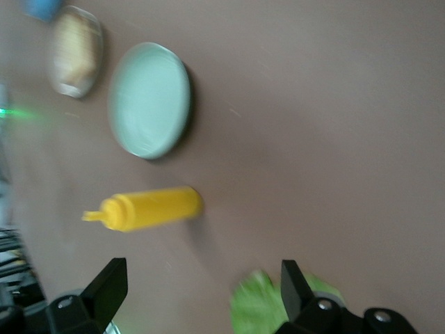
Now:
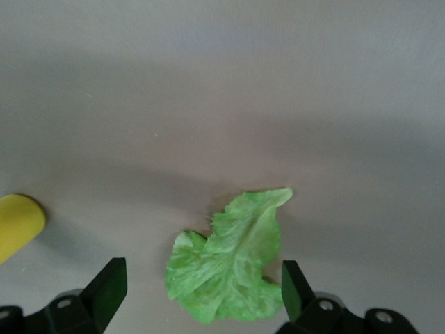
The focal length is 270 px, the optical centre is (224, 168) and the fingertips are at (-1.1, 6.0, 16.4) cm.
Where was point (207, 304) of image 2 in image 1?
[245, 322]
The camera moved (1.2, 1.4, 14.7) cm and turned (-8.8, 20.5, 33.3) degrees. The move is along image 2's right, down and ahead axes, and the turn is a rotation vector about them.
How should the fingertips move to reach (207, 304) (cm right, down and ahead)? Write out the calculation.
In image 1: (245, 322)
Lens distortion: small
Corrected for the turn = (245, 322) rotated by (8.8, -20.5, -33.3) degrees = (219, 264)
Disparity in y = 264 − 304 = -40 px
Pixels from centre = 264 − 168 = 96 px
Depth = (focal length × move down − pixels from centre × move ahead) / disparity = (270 × 1.4 − 96 × 14.7) / (-40) = (378 − 1411.2) / (-40) = -1033.2 / (-40) = 25.8 cm
Right of the camera = (x − centre x) × depth / focal length = (207 − 224) × 25.8 / 270 = -1.6 cm
Down from the camera = (y − centre y) × depth / focal length = (304 − 168) × 25.8 / 270 = 13.0 cm
From the fingertips = (right, down, depth) − fingertips = (-1.6, 13.0, 25.8) − (-1.1, 6.0, 16.4) = (-0.5, 7.0, 9.4) cm
If I closed now, would that point be between the fingertips? no
